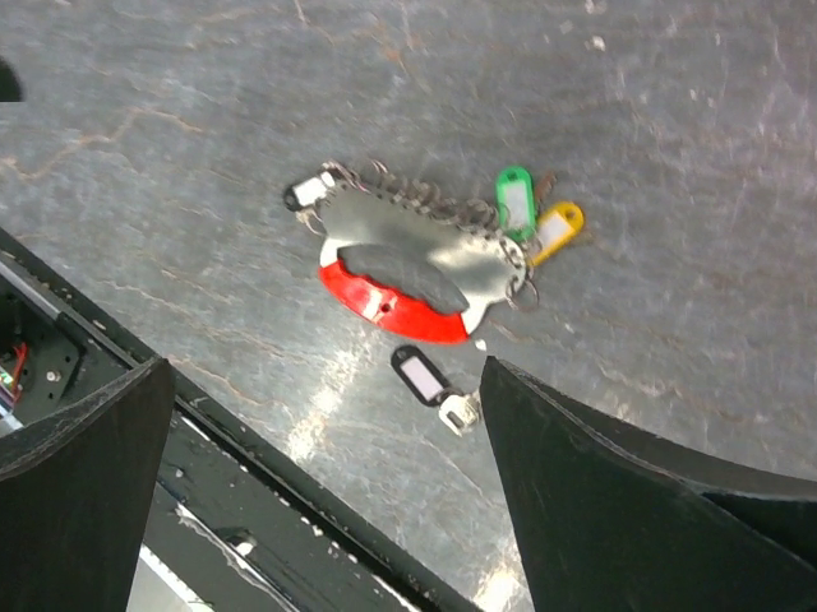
fingertip plane to the yellow-tagged key at (563, 219) ... 177 mm
the green-tagged key at (513, 179) forward separation from the jaw tips along the tool axis ... 210 mm
the green-tagged key at (513, 179) left/right of gripper ... right
the yellow-tagged key at (563, 219) left/right from fingers ... right: 147 mm
